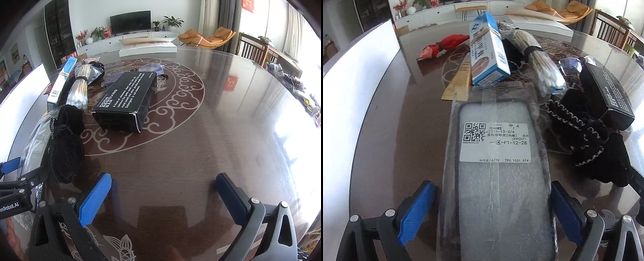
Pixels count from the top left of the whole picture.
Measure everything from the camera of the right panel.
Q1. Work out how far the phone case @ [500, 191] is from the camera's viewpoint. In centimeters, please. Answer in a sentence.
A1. The phone case @ [500, 191] sits about 9.8 cm away.

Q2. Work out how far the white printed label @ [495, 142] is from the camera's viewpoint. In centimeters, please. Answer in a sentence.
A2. The white printed label @ [495, 142] sits about 12.0 cm away.

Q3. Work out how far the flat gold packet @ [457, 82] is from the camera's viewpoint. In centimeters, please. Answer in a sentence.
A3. The flat gold packet @ [457, 82] sits about 18.2 cm away.

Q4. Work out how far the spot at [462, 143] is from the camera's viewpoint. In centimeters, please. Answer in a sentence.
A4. The spot at [462, 143] sits about 12.2 cm away.

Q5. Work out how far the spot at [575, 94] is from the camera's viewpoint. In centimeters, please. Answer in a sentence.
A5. The spot at [575, 94] sits about 11.4 cm away.

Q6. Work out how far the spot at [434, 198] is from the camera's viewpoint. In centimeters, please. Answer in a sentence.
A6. The spot at [434, 198] sits about 11.0 cm away.

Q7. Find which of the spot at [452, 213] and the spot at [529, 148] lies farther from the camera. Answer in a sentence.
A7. The spot at [529, 148] is farther.

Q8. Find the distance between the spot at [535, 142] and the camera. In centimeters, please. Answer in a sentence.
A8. It's 11.7 cm away.

